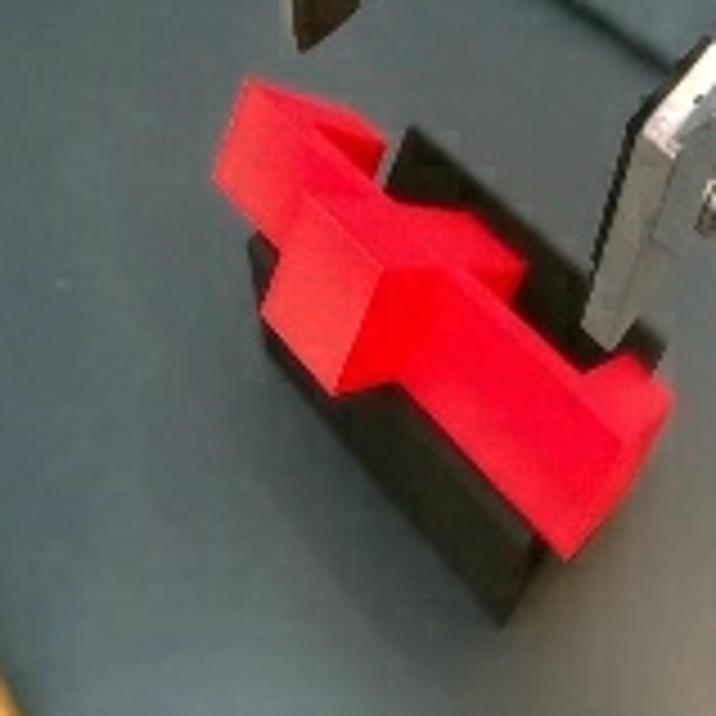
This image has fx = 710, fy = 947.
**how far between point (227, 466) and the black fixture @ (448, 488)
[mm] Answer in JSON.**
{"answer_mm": 89}

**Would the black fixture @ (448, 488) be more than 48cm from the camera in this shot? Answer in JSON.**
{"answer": false}

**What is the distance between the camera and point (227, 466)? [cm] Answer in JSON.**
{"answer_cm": 26.1}

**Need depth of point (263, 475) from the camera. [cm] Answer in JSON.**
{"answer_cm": 25.9}

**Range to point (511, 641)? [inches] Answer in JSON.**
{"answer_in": 9.1}

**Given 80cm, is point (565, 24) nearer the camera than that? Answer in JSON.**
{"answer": true}

